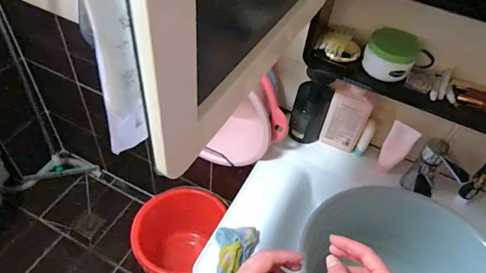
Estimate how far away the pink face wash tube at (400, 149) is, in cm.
86.3
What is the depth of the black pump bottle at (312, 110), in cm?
90.1
